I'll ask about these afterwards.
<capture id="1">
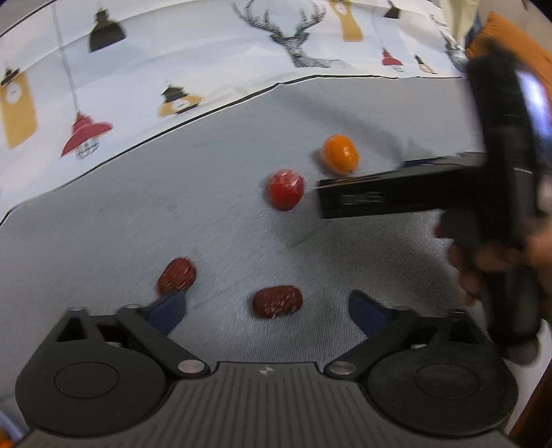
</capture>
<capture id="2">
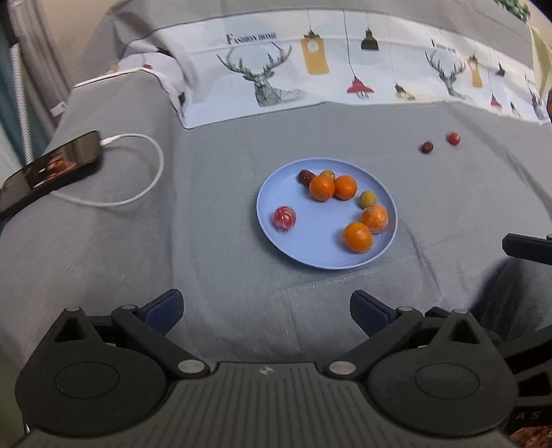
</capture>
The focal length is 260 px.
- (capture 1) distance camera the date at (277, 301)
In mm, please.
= 160
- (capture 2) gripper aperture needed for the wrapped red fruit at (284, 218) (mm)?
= 32
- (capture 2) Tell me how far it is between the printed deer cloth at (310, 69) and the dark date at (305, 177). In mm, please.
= 382
